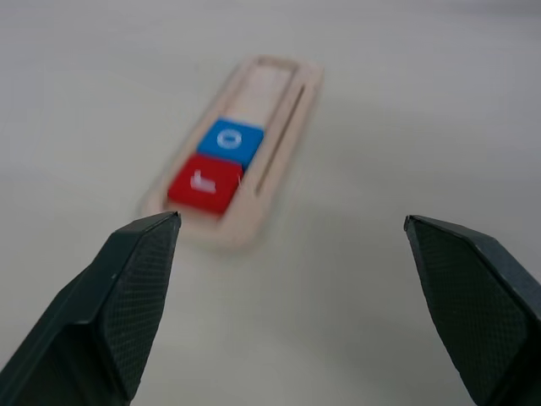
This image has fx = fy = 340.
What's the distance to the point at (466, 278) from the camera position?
Maybe 7.2 cm.
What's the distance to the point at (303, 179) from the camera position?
Maybe 19.3 cm.
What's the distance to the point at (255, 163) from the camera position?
Maybe 19.7 cm.
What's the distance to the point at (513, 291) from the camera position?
Maybe 6.1 cm.
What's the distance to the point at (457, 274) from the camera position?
Maybe 7.5 cm.
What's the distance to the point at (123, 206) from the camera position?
Maybe 17.4 cm.
